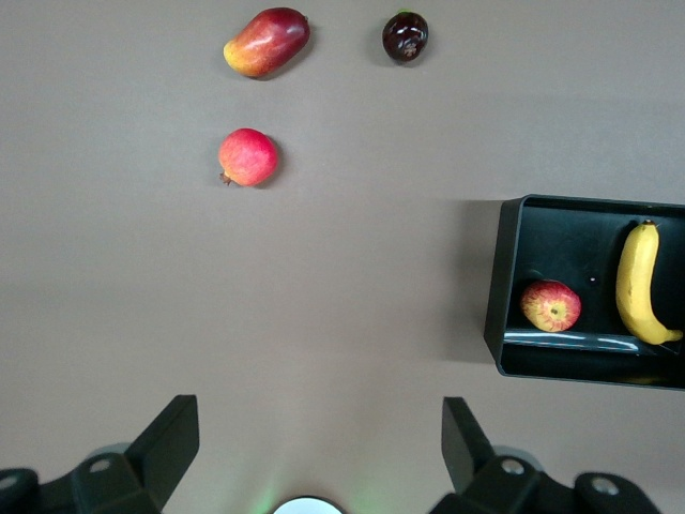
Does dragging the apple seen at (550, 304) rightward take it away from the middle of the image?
Yes
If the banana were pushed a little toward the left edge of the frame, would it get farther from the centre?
No
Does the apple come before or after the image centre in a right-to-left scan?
Before
